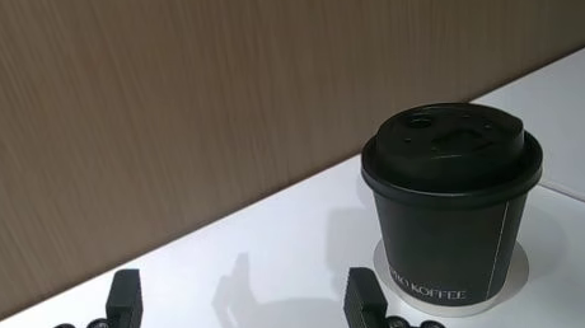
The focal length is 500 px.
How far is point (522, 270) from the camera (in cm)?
31.2
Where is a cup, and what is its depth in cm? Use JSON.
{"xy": [450, 207], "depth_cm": 22.2}
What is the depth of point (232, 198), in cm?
44.0
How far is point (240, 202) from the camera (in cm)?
44.6
